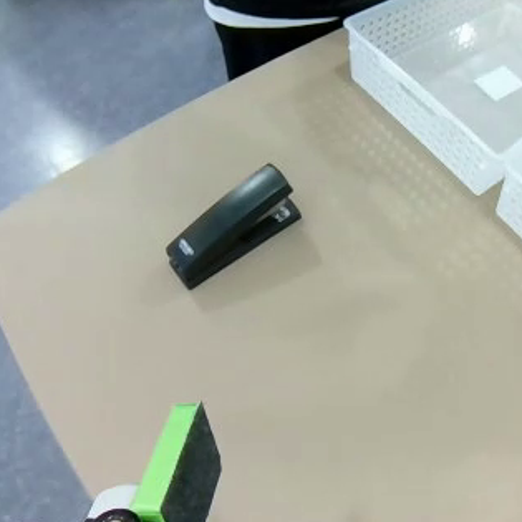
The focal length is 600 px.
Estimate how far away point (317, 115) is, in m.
0.599
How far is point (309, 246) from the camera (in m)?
0.520
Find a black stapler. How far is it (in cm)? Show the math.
Pixel: (256, 211)
Opposite edges: (171, 266), (290, 187)
Apparent size = √((290 − 171)² + (266 − 187)²) = 143 px
Physical size ≈ 11.5 cm
Distance from the camera = focal length × physical size / apparent size = 600 × 11.5 / 143 = 48.3 cm
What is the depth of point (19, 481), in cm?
118.9
